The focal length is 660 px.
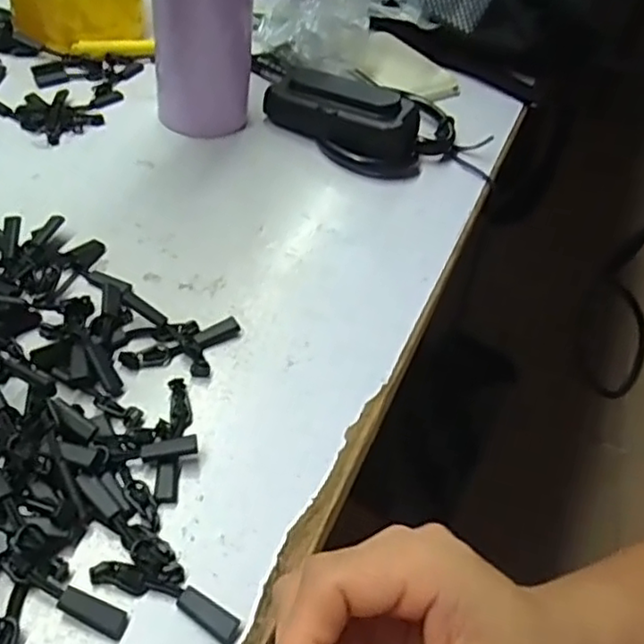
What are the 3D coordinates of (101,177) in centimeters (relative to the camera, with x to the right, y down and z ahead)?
(-13.9, -9.2, 40.9)

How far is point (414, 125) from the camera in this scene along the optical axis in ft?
1.465

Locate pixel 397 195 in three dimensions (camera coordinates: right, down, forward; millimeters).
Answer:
(50, -86, 439)

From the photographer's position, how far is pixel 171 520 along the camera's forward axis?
27.3 cm

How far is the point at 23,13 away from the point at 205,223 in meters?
0.251

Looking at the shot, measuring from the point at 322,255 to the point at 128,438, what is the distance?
15.7cm

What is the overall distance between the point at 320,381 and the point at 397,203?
15.8cm

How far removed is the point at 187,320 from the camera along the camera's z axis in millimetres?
337

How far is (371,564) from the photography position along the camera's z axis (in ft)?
0.668

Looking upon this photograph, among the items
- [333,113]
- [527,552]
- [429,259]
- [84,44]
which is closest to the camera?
[429,259]

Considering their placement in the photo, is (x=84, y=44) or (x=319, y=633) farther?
(x=84, y=44)

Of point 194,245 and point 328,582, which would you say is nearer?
point 328,582

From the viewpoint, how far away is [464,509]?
778 mm

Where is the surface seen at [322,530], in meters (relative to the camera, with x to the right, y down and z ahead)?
(0.000, 0.086, 0.283)

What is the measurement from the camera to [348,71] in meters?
0.516

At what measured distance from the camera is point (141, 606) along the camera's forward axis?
0.817 ft

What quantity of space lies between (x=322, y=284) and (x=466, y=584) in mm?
196

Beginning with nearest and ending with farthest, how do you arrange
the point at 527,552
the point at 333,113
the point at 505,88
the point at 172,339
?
the point at 172,339 → the point at 333,113 → the point at 505,88 → the point at 527,552

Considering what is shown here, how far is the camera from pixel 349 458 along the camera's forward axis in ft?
0.995

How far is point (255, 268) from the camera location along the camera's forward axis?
1.229 ft

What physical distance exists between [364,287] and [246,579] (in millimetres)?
172

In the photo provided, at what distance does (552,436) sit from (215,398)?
526 mm

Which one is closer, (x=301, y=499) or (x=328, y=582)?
(x=328, y=582)
